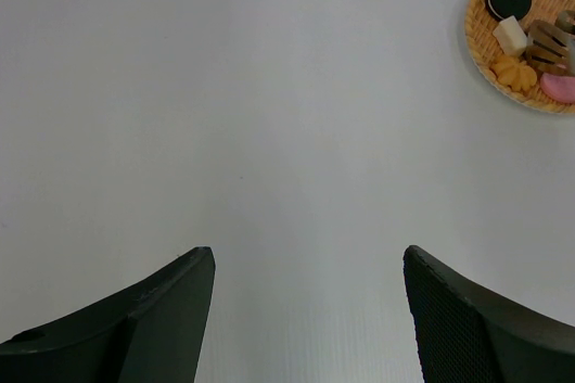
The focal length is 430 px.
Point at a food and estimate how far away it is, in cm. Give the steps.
Position in the image: (515, 74)
Opposite edges: (496, 61), (531, 87)
Span in pixels = √((531 − 496)² + (87 − 61)²) = 44 px
Actual span ≈ 4.1 cm
Distance = focal length × actual span ÷ span in pixels = 430 × 4.1 ÷ 44 = 40.1 cm
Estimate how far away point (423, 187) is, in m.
0.398
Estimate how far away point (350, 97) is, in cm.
42.3
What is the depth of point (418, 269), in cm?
12.9
